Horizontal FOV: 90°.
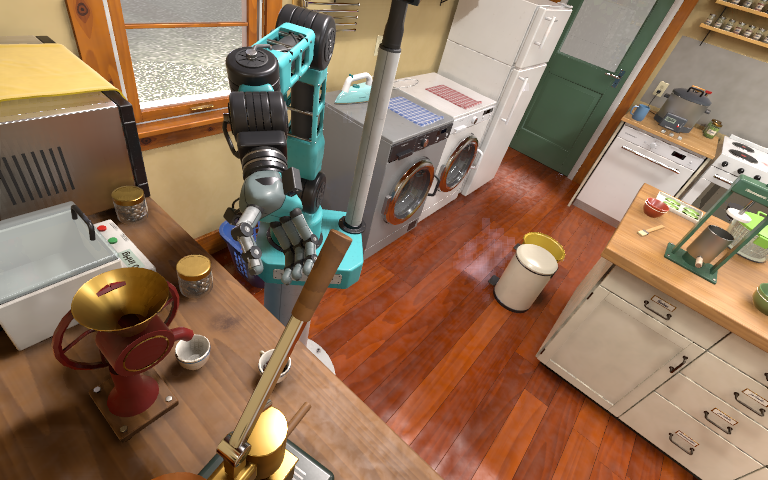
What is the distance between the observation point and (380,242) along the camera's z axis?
8.117ft

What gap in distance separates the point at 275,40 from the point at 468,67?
2.420 m

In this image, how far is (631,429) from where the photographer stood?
1951 mm

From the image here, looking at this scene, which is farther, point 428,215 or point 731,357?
point 428,215

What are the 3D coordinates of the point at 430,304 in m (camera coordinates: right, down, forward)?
(0.276, 0.382, 2.298)

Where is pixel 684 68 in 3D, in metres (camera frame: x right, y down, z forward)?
(2.459, -1.403, 3.173)

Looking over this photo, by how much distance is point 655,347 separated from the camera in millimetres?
1642

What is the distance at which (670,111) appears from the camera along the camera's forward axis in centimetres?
297.6

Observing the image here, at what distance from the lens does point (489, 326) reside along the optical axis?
2.269 meters

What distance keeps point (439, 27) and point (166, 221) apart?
2413 mm

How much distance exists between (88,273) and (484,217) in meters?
2.782

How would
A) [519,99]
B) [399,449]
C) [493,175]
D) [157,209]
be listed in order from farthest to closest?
[493,175] > [519,99] > [157,209] > [399,449]

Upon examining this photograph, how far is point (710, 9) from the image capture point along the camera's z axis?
2949 mm

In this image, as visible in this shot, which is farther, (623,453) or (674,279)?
(623,453)

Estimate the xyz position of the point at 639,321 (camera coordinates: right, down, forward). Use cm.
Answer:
(107.7, 34.4, 163.5)

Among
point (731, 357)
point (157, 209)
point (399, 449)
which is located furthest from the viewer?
point (731, 357)

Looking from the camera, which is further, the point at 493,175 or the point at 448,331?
the point at 493,175

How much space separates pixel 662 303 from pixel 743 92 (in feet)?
8.640

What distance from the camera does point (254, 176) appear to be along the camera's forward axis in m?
0.490

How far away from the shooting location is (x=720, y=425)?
5.231ft

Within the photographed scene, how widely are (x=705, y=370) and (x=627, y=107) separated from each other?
2.762 metres

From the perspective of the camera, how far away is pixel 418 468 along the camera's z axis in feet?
2.404

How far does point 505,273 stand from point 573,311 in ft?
1.895
